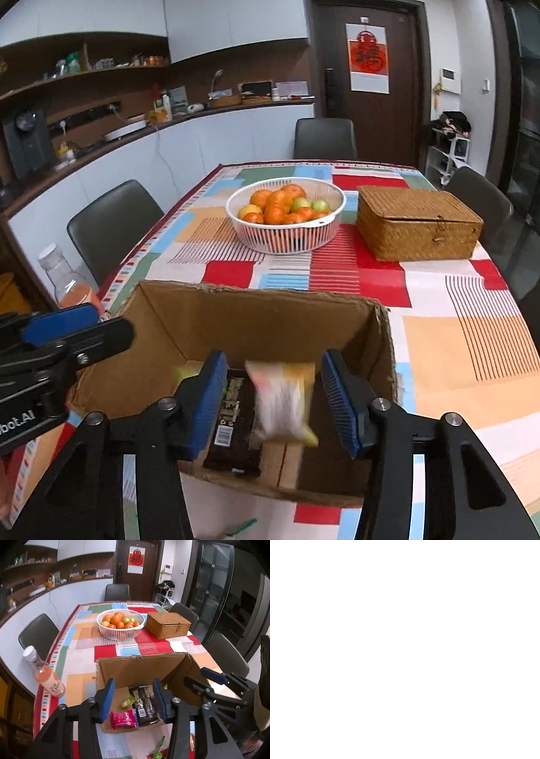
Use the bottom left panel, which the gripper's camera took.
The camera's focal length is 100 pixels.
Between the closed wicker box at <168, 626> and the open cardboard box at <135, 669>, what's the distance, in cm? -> 34.3
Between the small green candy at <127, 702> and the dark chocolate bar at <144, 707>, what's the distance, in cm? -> 5.1
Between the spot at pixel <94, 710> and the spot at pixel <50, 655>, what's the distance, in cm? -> 47.3
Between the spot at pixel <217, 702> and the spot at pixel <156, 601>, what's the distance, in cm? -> 239.7
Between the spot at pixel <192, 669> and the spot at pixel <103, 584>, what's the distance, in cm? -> 181.5
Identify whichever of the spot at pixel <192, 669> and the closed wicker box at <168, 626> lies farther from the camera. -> closed wicker box at <168, 626>
